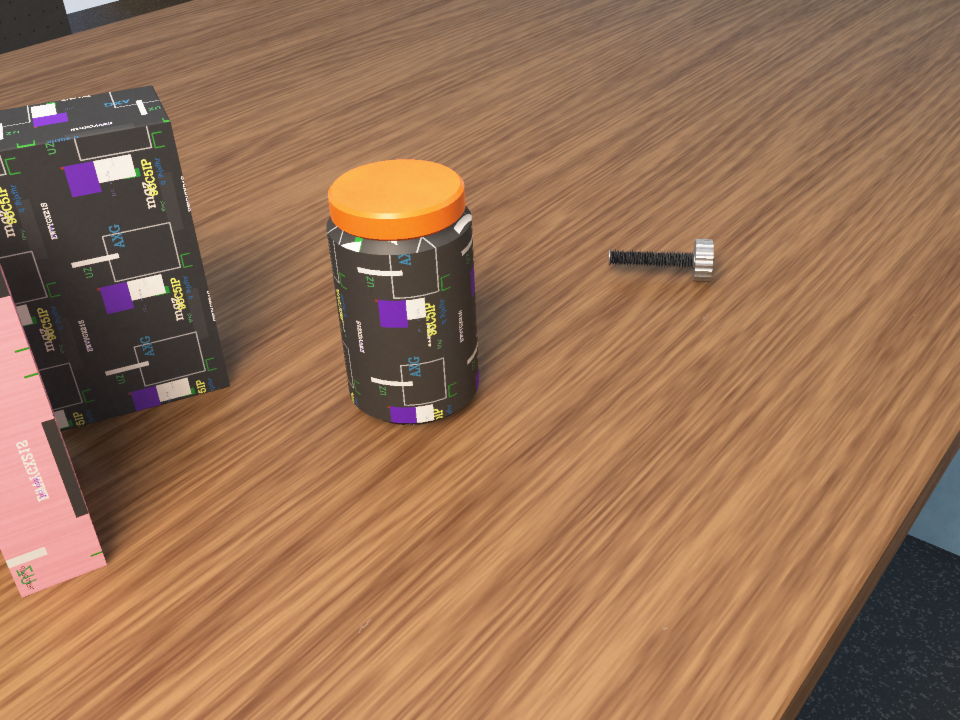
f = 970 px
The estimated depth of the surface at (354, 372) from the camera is 53.3 centimetres.
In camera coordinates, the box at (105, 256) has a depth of 50.8 centimetres.
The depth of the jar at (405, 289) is 48.7 centimetres.
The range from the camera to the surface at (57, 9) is 321.3 centimetres.
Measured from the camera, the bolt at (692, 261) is 65.5 centimetres away.
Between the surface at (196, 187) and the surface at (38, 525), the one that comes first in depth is the surface at (38, 525).
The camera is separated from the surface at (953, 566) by 168.3 centimetres.
